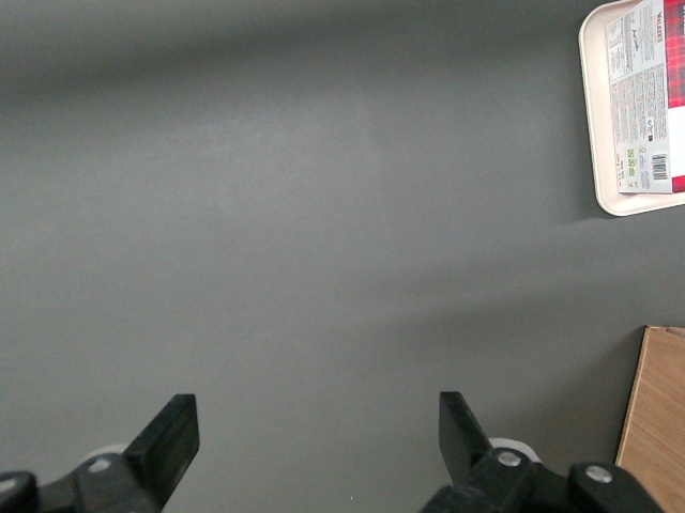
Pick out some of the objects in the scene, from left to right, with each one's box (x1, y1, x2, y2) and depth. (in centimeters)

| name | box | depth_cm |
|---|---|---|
| white plastic tray | [579, 0, 685, 216] | 49.6 |
| red and white box | [606, 0, 685, 193] | 43.0 |

